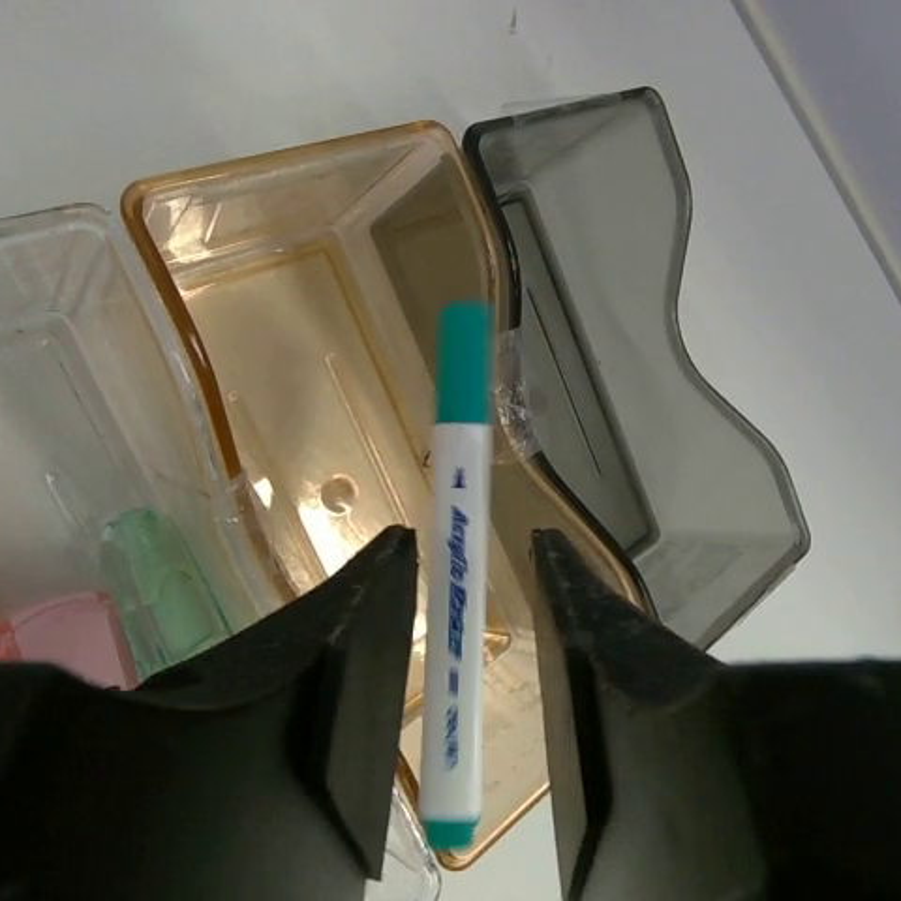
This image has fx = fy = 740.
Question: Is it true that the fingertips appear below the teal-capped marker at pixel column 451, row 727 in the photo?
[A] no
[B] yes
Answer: [A]

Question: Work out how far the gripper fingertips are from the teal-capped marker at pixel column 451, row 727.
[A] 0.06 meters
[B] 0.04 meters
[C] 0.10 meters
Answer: [B]

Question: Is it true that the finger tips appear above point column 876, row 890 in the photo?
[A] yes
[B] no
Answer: [A]

